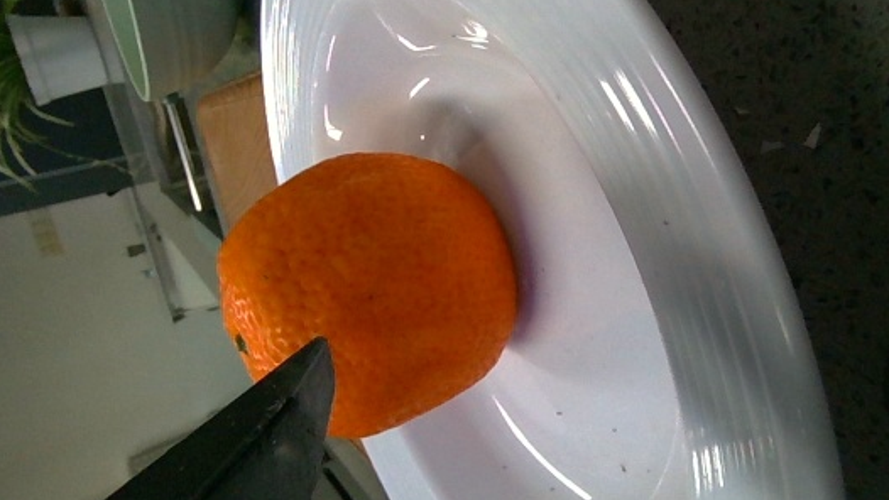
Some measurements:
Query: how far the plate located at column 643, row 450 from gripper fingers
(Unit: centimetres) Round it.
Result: 7 centimeters
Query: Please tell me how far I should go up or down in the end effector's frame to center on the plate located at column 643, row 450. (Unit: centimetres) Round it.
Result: 6 centimeters down
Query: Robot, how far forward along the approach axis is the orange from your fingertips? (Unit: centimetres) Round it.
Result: 5 centimeters
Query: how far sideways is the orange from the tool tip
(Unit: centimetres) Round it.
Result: 5 centimeters to the left
